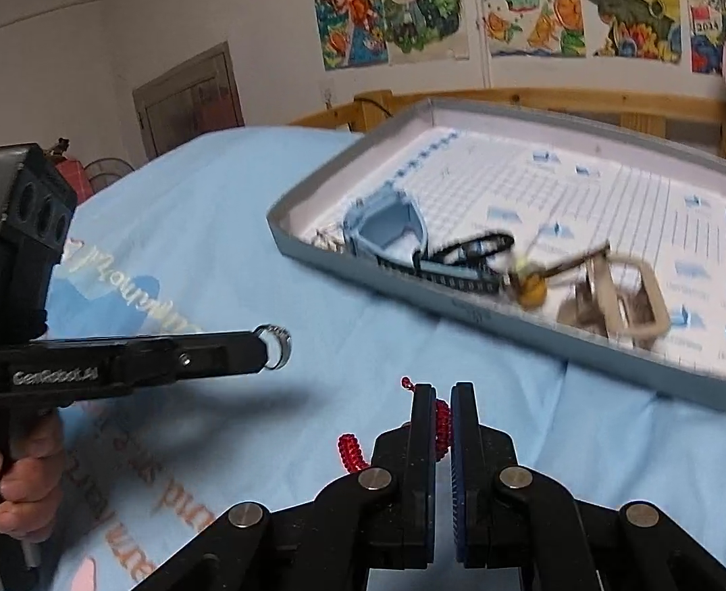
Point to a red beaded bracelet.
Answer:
(443, 423)

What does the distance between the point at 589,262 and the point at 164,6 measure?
212.7cm

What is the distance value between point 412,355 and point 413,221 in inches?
3.91

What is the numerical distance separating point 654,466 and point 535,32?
1.076 metres

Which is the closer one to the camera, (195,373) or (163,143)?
(195,373)

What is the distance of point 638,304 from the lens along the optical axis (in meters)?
0.187

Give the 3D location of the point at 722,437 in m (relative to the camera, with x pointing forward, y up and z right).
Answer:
(0.125, -0.066, 0.157)

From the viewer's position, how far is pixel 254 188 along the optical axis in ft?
1.248

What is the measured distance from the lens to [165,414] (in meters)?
0.234

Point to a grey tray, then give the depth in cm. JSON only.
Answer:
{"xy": [500, 317], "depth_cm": 20.5}

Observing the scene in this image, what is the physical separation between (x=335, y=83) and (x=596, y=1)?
844 mm

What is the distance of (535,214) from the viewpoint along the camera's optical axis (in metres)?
0.288

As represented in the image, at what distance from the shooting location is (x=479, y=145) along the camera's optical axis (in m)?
0.378

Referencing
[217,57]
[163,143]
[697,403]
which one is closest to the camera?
[697,403]

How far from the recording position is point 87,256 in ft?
1.108

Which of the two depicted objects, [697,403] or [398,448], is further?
[697,403]

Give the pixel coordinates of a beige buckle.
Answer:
[625,300]

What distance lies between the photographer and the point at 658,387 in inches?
6.34

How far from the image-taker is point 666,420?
0.150 metres

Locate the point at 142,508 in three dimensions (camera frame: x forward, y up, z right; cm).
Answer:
(17.8, -11.1, -12.3)

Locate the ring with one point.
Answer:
(275, 345)
